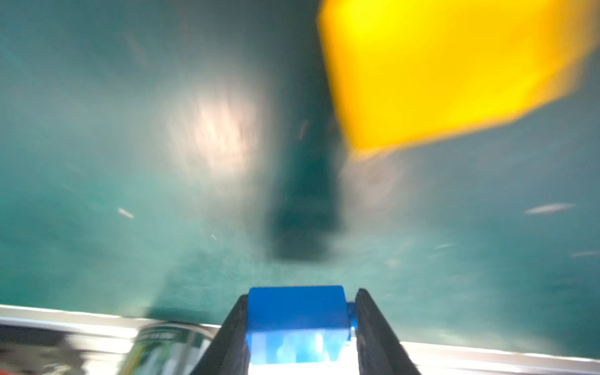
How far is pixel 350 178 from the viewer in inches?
3.90

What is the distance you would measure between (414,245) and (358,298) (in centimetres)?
5.0

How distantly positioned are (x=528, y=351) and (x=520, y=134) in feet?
0.626

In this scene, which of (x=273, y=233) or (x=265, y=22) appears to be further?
(x=273, y=233)

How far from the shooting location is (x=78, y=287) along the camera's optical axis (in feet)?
0.482

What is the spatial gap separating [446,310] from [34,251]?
9.91 inches

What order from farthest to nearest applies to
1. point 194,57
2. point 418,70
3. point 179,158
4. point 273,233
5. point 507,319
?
point 507,319 > point 273,233 > point 179,158 > point 194,57 > point 418,70

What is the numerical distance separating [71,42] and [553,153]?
0.595 feet

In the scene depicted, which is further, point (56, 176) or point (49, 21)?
point (56, 176)

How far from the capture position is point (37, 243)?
0.124 m

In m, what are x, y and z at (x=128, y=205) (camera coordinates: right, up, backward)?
(-0.083, -0.008, -0.108)

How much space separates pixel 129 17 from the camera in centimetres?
6.7

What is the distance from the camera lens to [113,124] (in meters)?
0.086

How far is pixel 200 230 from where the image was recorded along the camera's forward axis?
0.382 ft

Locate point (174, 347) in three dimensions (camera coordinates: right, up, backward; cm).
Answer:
(-8.4, -9.9, -15.4)

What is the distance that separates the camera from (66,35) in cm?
7.0

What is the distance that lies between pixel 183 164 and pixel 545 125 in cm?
14.3

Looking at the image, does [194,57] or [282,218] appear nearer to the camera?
[194,57]

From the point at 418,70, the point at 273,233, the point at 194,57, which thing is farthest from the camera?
the point at 273,233

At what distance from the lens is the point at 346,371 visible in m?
0.205

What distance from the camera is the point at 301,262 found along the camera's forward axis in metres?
0.128

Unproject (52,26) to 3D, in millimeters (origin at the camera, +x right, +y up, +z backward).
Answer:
(-79, 48, -69)

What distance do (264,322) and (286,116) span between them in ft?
0.230
